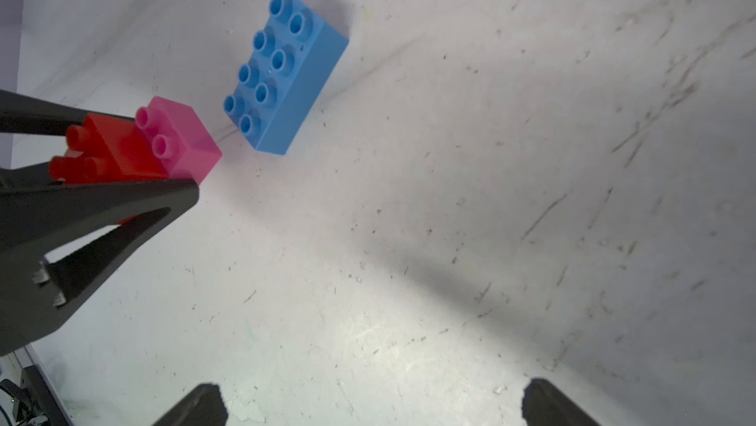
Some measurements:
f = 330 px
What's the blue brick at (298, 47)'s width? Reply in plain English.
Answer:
About 3.7 centimetres, judging by the image.
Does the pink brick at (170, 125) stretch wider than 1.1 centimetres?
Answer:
Yes
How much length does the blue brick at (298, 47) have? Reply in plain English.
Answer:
It comes to about 6.1 centimetres.
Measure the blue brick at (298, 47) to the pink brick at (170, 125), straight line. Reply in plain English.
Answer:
It's about 6.3 centimetres.
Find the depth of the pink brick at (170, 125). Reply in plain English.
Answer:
The camera is 13.8 centimetres from the pink brick at (170, 125).
